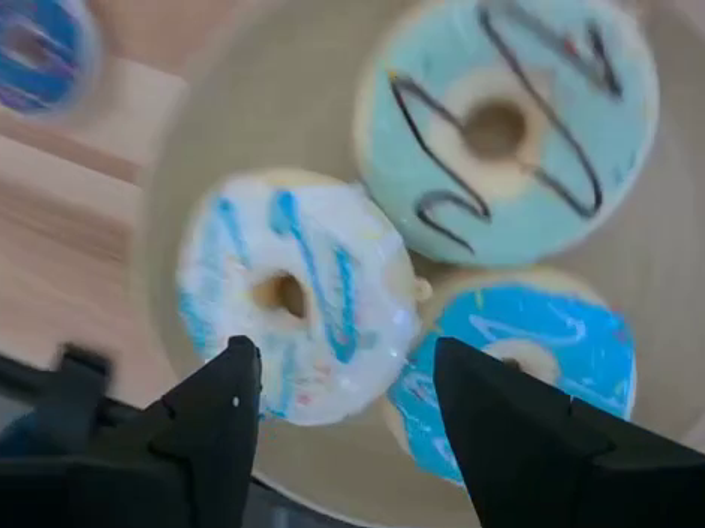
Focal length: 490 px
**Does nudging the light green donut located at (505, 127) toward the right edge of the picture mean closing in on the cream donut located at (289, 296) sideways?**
no

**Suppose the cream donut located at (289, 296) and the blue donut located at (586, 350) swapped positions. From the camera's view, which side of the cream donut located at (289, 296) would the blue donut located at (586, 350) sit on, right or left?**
left

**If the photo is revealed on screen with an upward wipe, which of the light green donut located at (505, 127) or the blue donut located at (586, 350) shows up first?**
the blue donut

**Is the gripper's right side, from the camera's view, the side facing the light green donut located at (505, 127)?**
yes

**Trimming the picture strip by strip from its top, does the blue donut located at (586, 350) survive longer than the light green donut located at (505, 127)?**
yes

